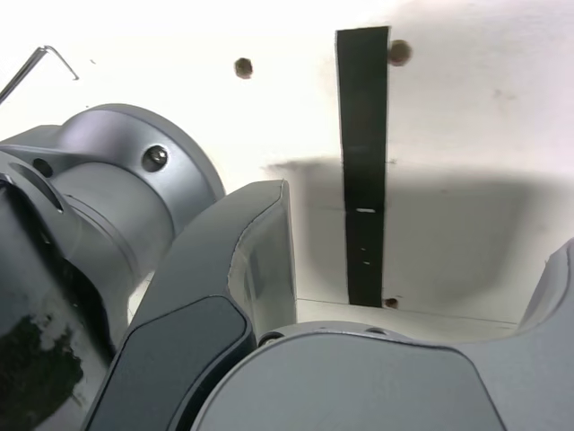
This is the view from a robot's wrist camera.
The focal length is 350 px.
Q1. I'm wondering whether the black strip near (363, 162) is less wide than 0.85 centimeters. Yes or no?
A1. No.

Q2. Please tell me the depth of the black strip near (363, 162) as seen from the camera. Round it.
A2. 16 centimeters.

